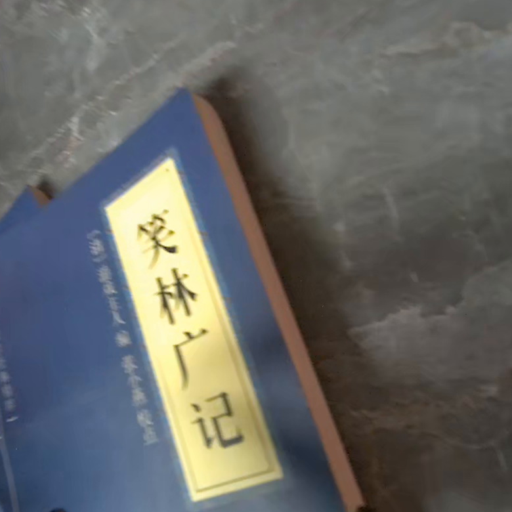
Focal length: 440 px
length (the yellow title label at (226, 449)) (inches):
3.6
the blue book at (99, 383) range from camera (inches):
5.8
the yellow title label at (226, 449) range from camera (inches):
4.8
